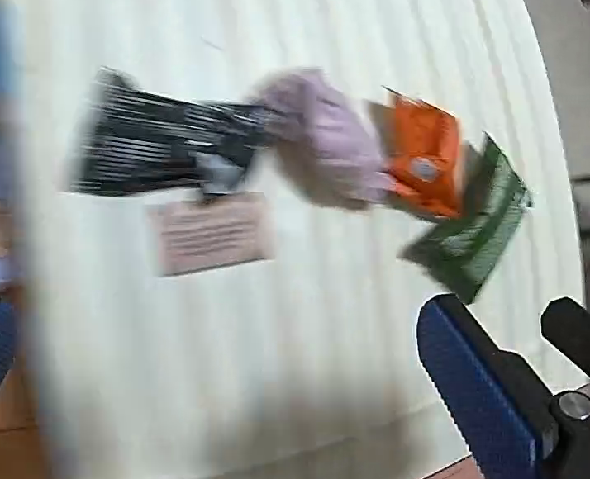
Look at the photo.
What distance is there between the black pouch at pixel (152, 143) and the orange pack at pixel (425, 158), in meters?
approx. 0.195m
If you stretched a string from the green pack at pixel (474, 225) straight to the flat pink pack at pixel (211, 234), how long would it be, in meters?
approx. 0.204m
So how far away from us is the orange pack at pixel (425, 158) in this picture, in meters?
approx. 0.362m
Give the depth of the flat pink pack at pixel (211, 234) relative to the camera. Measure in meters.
approx. 0.335m
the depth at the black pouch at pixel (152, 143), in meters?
approx. 0.306m
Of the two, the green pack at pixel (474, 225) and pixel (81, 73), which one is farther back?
the green pack at pixel (474, 225)
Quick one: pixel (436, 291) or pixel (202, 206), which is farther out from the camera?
pixel (436, 291)
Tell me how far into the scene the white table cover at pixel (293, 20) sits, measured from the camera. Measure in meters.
approx. 0.360m
